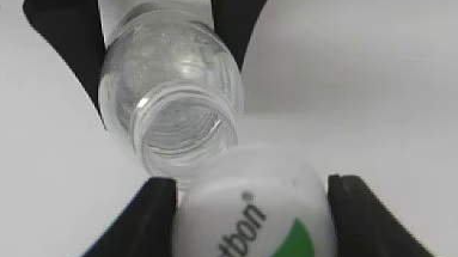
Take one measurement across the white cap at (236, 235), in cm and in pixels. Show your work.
True size ≈ 2.9 cm
Opposite edges: (174, 232), (335, 241)
Size in the image = sqrt((335 - 174)^2 + (241 - 232)^2) = 161 px
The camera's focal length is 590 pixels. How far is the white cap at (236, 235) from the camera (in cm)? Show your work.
Depth = focal length * true size / size in the image = 590 * 2.9 / 161 = 10.6 cm
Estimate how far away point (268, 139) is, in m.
0.348
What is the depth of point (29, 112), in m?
0.315
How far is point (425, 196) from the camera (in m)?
0.376
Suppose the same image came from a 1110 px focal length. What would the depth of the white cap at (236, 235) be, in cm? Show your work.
Depth = focal length * true size / size in the image = 1110 * 2.9 / 161 = 20.0 cm
